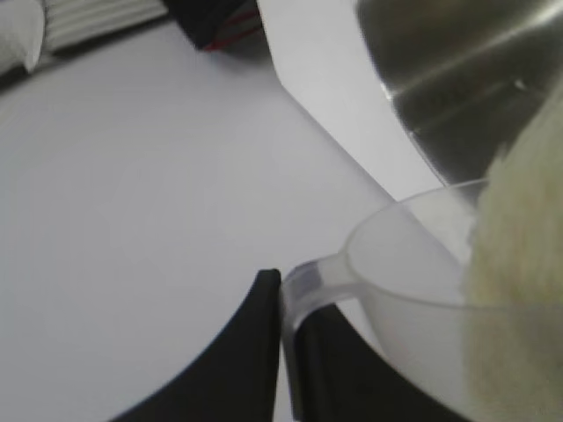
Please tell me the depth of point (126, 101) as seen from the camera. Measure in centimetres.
53.0cm
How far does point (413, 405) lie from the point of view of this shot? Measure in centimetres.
6.5cm
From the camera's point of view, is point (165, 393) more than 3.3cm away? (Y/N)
Y
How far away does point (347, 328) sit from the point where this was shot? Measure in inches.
3.5in
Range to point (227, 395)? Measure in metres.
0.067m
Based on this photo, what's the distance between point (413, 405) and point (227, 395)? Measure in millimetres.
27mm
